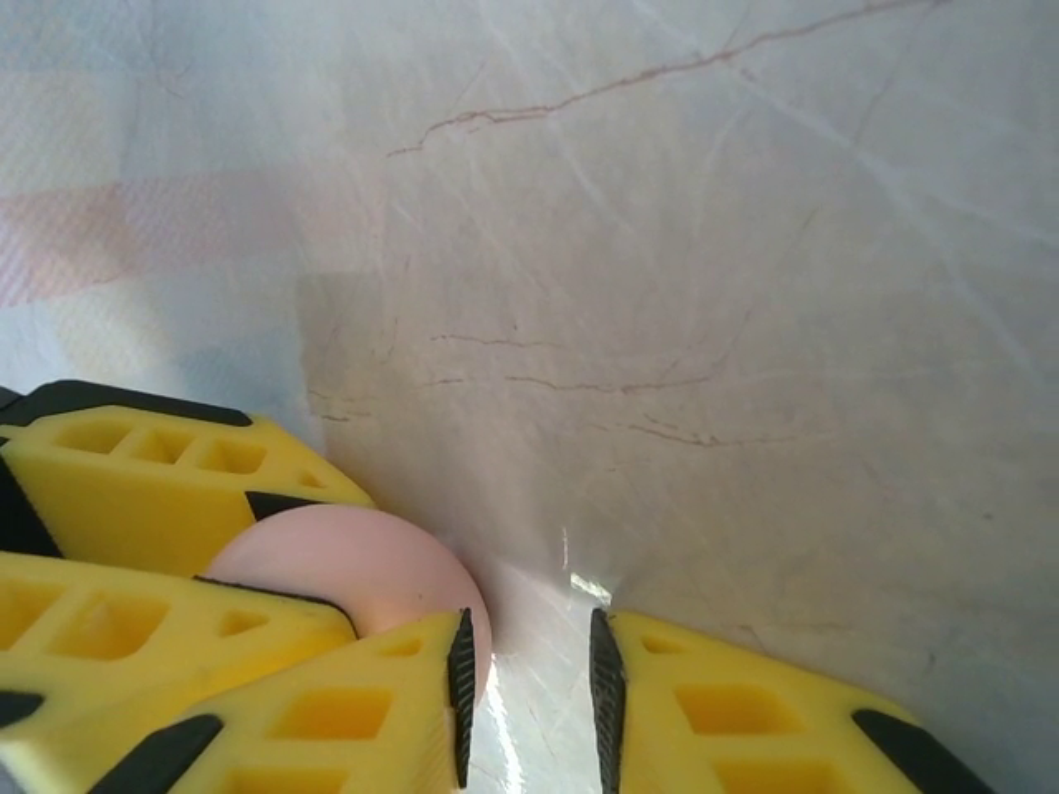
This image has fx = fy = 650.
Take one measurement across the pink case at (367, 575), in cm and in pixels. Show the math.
Actual span ≈ 1.7 cm
Edge pixels: (351, 615), (393, 517)
Span in the image = √((393 − 351)² + (615 − 517)²) = 107 px
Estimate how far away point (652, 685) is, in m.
0.067
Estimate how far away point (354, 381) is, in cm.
11.3
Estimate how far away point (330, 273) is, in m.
0.106
